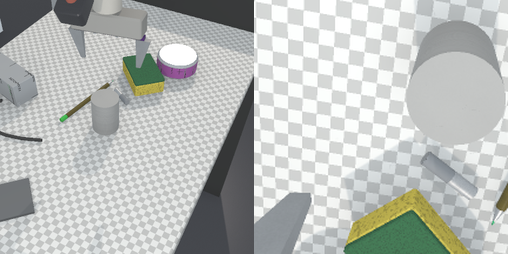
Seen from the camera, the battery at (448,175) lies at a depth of 29 cm.
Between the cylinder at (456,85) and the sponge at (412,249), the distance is 14 cm.
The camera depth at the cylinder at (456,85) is 21 cm.
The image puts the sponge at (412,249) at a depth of 29 cm.
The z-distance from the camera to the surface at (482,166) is 30 cm.
